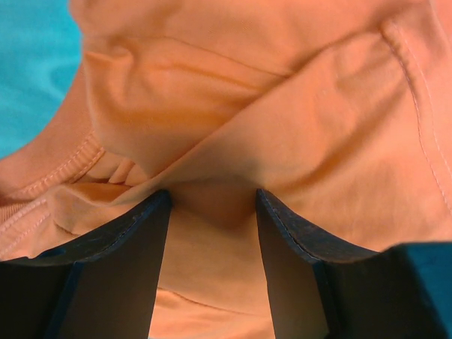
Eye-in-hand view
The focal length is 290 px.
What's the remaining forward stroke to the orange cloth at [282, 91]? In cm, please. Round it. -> The orange cloth at [282, 91] is 3 cm ahead.
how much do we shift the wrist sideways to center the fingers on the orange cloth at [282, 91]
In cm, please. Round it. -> 3 cm to the right to line up with the orange cloth at [282, 91].
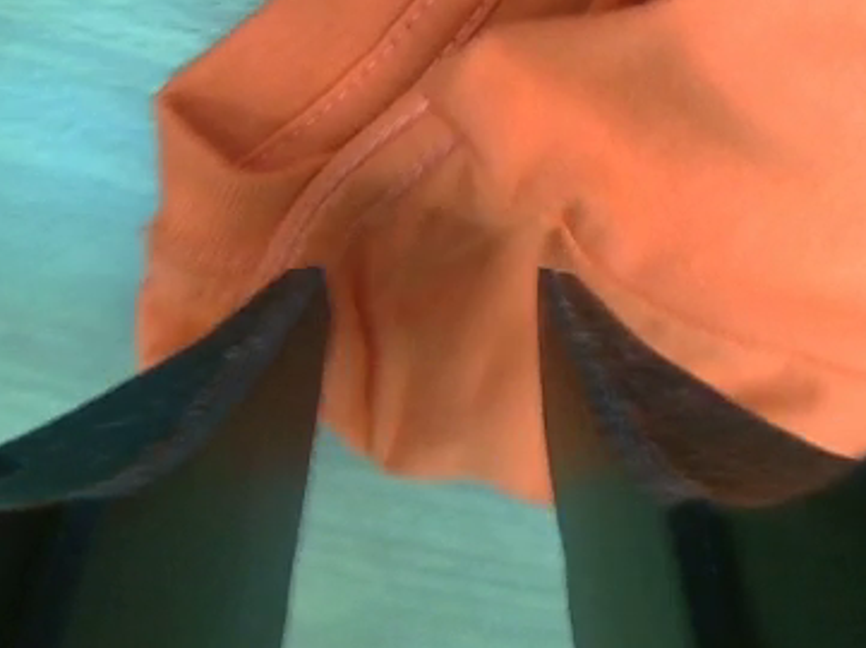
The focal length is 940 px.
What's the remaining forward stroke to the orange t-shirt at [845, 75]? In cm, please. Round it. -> The orange t-shirt at [845, 75] is 2 cm ahead.
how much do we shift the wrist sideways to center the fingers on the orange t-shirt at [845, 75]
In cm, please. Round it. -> 6 cm to the right to line up with the orange t-shirt at [845, 75].
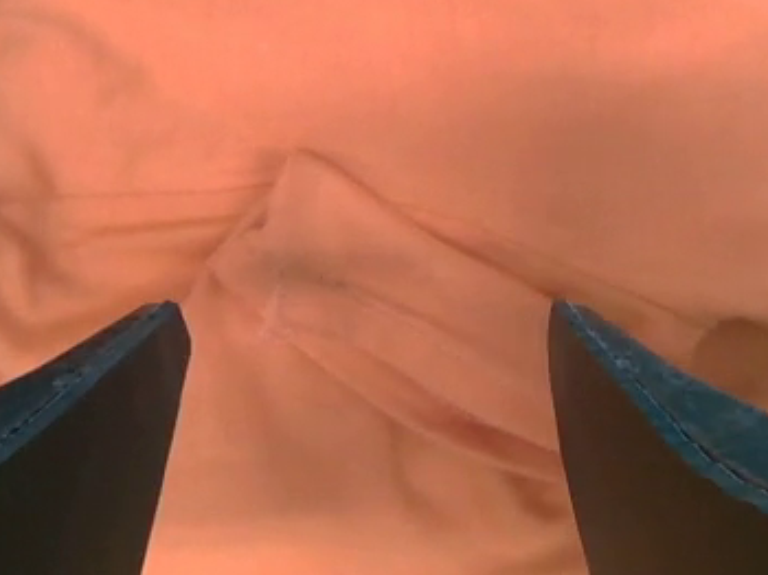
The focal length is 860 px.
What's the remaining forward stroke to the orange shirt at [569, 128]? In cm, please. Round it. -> The orange shirt at [569, 128] is 10 cm ahead.
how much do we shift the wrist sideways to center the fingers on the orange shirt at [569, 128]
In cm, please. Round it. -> 6 cm to the right to line up with the orange shirt at [569, 128].
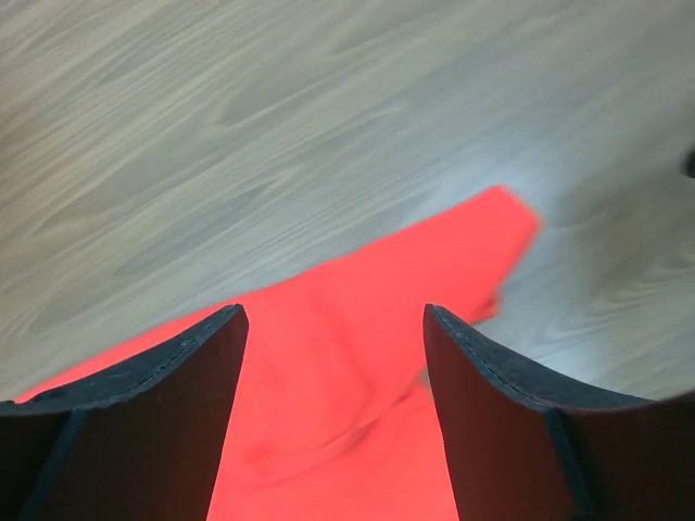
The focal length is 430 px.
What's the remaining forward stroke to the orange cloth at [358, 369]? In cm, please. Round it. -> The orange cloth at [358, 369] is 6 cm ahead.
